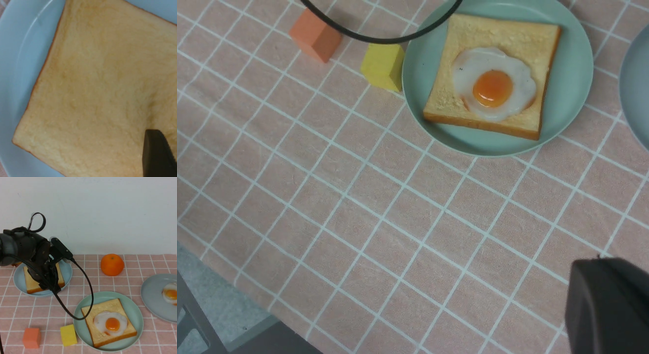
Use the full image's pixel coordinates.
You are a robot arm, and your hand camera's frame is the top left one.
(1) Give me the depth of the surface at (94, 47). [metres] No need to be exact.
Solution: 0.13
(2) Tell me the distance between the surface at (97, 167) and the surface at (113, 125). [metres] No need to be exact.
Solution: 0.03
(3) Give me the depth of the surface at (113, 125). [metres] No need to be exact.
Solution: 0.13
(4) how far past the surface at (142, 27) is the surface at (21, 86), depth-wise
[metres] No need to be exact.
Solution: 0.04
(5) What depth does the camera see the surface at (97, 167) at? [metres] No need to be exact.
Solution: 0.14
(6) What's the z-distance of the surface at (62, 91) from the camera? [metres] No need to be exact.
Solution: 0.14
